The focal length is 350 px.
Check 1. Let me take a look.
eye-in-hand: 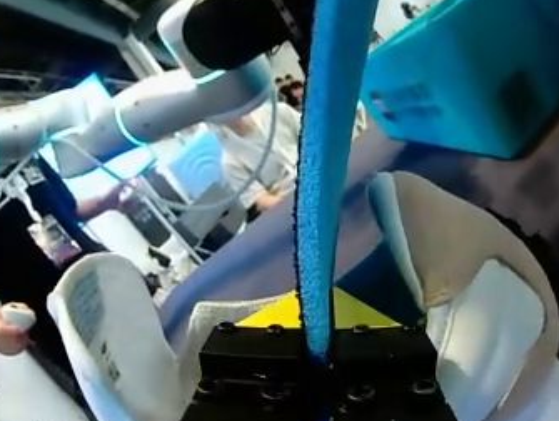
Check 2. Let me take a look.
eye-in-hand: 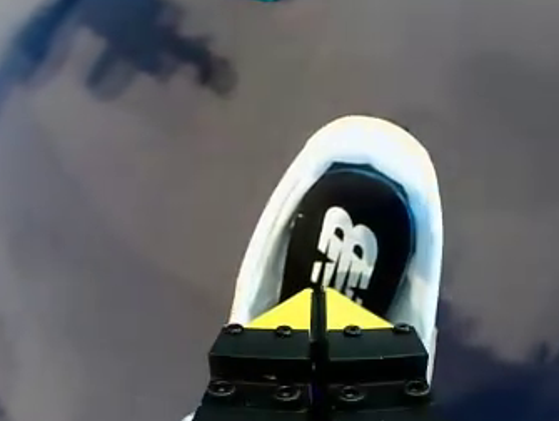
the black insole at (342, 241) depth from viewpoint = 14.1 centimetres
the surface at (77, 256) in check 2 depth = 27.7 centimetres
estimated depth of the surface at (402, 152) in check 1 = 48.9 centimetres
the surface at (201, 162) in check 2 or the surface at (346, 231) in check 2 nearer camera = the surface at (346, 231) in check 2
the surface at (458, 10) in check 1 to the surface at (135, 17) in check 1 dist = 741.2 centimetres
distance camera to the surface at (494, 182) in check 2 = 21.4 centimetres
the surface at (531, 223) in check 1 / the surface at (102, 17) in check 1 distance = 694.9 centimetres
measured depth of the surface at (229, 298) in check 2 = 24.4 centimetres
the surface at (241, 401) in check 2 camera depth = 7.2 centimetres
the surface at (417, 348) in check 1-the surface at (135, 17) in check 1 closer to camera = the surface at (417, 348) in check 1
